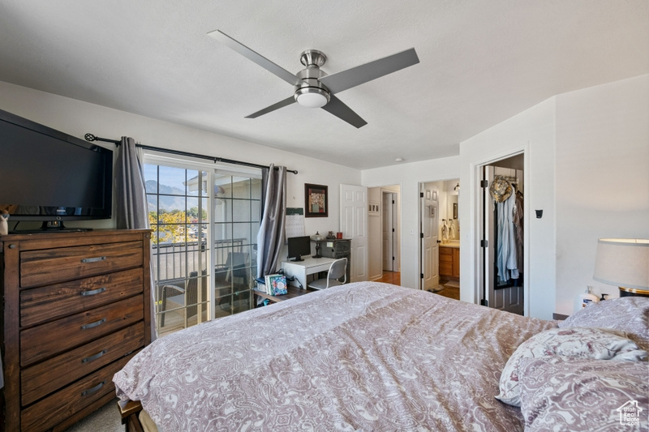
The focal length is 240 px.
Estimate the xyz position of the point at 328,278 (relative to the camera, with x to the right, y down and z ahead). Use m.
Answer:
(0.06, 0.85, 3.32)

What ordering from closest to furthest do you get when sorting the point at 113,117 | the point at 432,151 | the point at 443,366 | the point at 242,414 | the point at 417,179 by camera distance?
the point at 242,414, the point at 443,366, the point at 113,117, the point at 432,151, the point at 417,179

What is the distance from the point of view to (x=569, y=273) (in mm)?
1995

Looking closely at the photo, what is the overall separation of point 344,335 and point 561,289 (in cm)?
199

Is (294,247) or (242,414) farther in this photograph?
(294,247)

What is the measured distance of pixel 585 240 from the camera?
193cm

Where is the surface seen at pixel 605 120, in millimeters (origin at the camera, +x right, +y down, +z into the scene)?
(2121, -722, 1849)

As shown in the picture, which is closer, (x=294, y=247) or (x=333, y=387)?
(x=333, y=387)

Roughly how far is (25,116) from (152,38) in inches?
57.7

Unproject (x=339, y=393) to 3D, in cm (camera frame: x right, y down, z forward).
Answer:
(5, 63, 86)

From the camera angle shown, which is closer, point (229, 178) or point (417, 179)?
point (229, 178)

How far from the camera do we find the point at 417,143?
3.39m

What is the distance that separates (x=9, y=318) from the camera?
134 centimetres

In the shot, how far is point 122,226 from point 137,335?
0.99 meters

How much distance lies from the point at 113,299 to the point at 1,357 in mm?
569

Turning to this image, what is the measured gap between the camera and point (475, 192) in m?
3.14

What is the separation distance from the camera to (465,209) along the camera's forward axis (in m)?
3.33

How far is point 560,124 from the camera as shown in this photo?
79.7 inches

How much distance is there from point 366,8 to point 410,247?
13.2ft

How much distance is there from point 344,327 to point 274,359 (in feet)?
1.50

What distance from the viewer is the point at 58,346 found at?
1.54m

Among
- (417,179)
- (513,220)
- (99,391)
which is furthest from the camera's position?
(417,179)

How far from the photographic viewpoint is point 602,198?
186 centimetres
